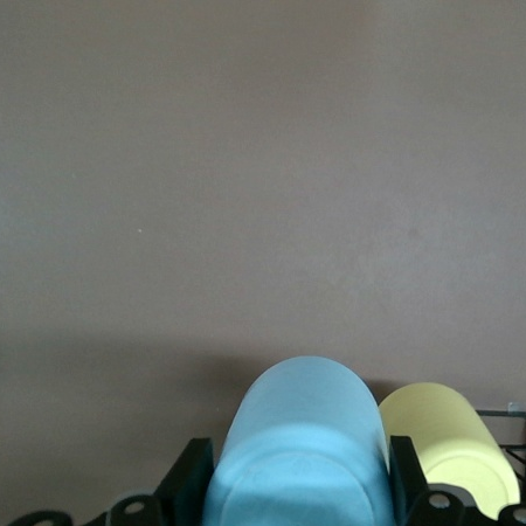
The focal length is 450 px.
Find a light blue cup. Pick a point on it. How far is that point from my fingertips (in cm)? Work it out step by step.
Where the fingertips would meet: pixel (301, 456), depth ≈ 16.4 cm
Light blue cup: pixel (298, 491), depth ≈ 13.4 cm
Forward = object depth - fingertip depth = 13.4 - 16.4 = -3.0 cm
Right of the fingertips ≈ 0.1 cm
Down from the fingertips ≈ -0.1 cm
Straight-line distance = √(forward² + right² + down²) = √((-3.0)² + 0.1² + (-0.1)²) = 3.0 cm
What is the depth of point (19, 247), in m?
0.352
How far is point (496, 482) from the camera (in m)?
0.212
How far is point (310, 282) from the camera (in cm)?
36.9
